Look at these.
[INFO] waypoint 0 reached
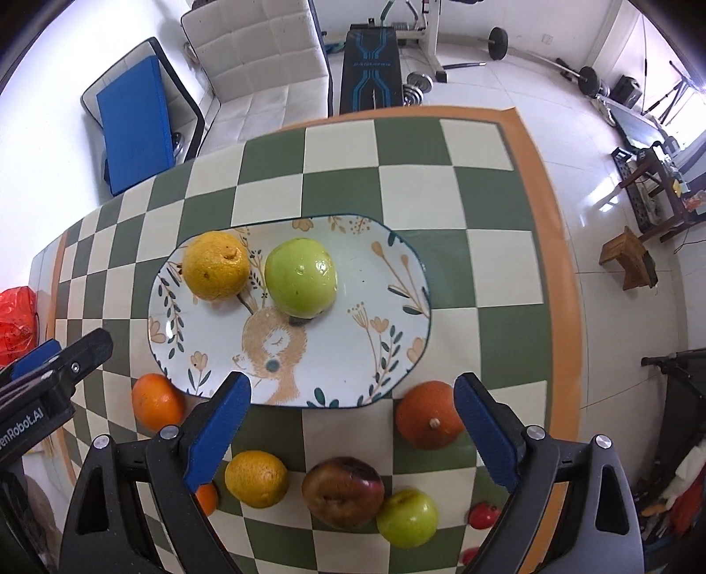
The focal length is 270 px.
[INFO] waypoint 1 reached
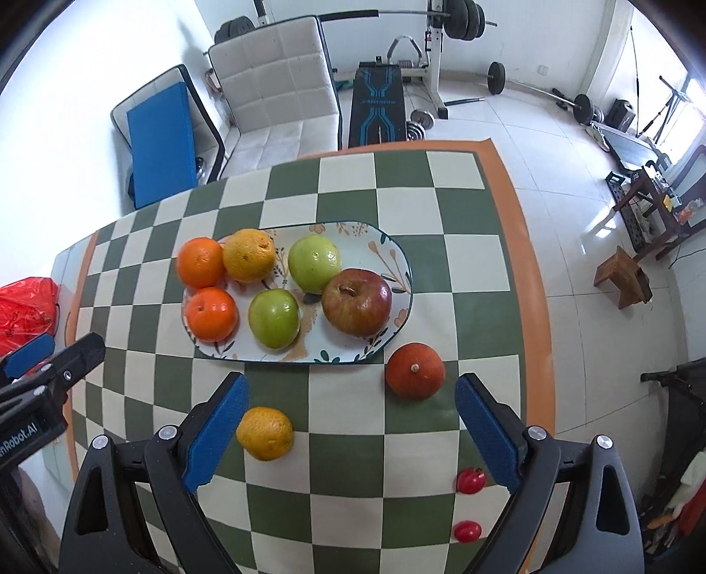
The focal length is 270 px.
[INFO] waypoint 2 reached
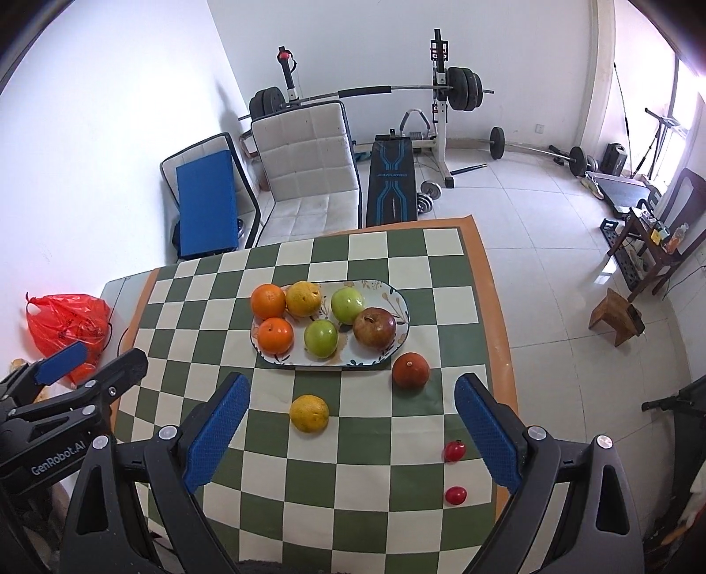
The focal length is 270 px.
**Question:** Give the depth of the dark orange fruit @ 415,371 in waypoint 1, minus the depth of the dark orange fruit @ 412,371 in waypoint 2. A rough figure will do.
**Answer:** -139 millimetres.

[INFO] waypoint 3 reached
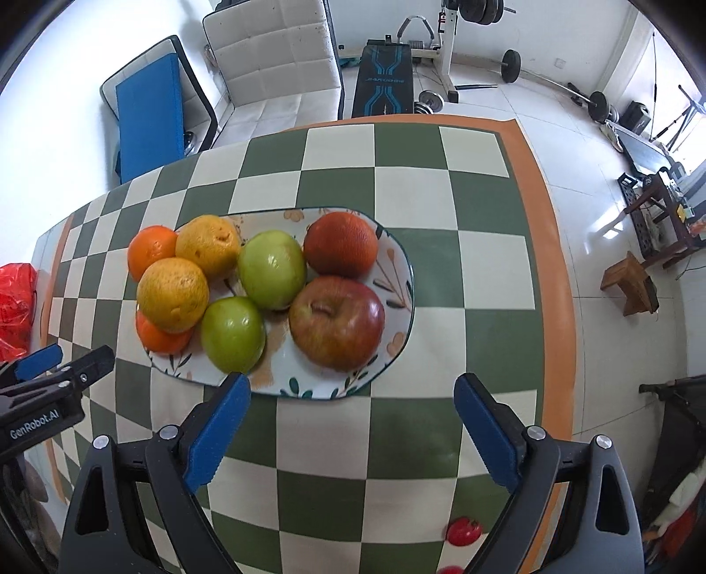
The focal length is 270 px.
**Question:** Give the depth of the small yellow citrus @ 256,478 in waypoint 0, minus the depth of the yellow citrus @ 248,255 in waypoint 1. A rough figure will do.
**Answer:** -87 millimetres.

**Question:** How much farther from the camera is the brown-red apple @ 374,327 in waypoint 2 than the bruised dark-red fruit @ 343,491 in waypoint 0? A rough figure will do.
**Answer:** 222 millimetres.

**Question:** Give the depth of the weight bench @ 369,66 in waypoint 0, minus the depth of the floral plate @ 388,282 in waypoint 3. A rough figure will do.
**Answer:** 738 millimetres.

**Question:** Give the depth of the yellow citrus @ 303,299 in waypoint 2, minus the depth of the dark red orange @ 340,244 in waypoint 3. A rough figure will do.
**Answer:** 249 millimetres.

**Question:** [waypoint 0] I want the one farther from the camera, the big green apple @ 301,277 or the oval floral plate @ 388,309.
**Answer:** The oval floral plate.

